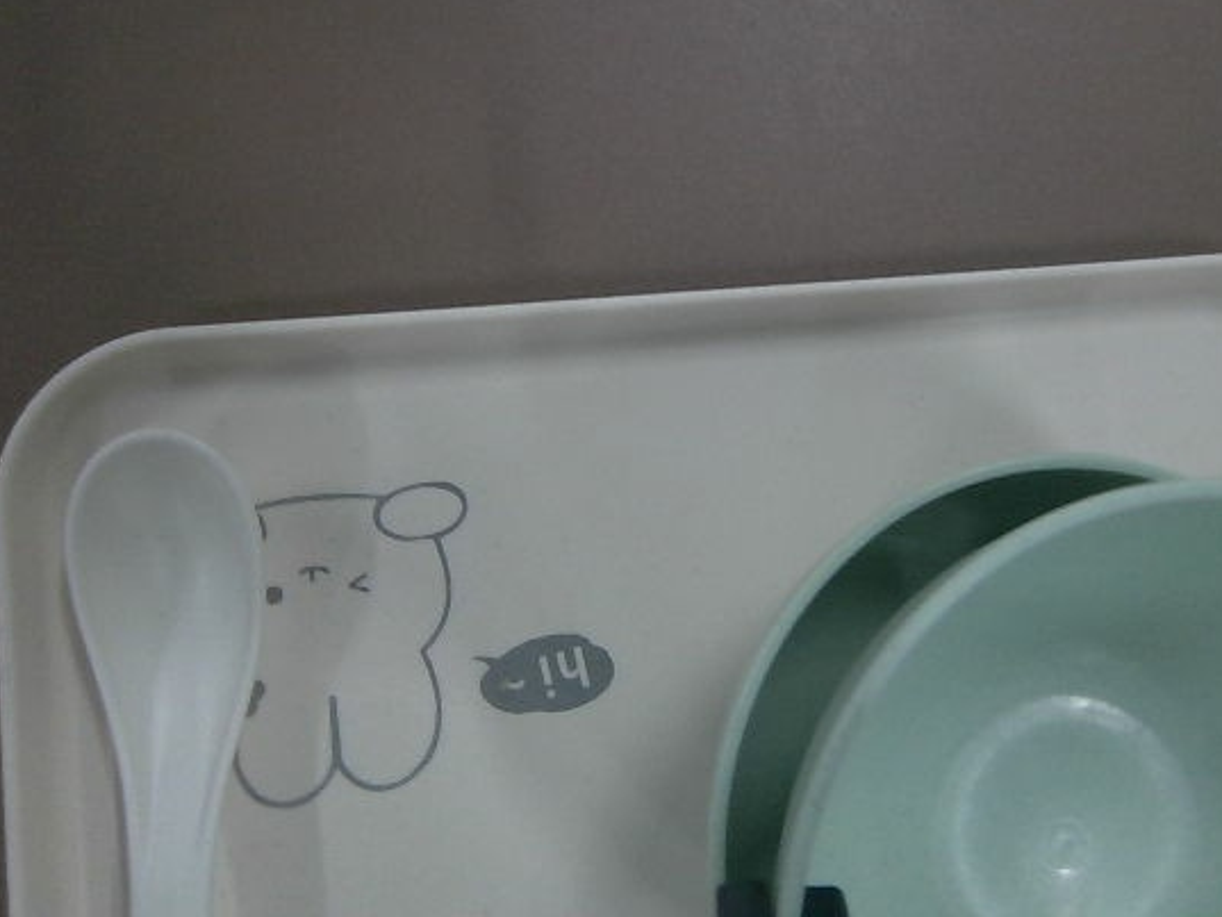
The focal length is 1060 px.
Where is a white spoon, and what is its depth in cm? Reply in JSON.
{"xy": [162, 599], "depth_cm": 20.9}
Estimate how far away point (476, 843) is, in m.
0.224
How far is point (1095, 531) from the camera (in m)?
0.178
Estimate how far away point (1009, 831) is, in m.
0.199
